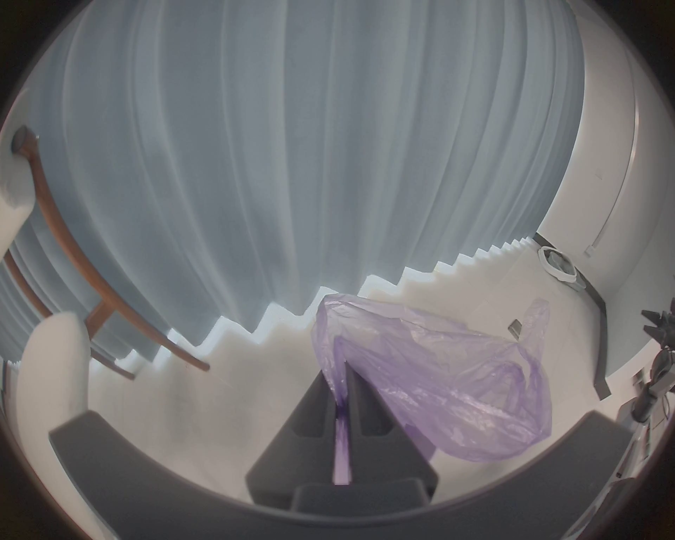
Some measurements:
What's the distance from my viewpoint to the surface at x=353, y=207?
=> about 17.6 in
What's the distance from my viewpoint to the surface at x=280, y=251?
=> about 16.8 in
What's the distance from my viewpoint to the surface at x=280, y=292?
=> about 22.2 in
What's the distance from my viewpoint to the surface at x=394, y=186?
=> about 20.2 in
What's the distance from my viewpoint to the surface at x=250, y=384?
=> about 18.2 in
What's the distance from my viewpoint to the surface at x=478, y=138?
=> about 16.0 in
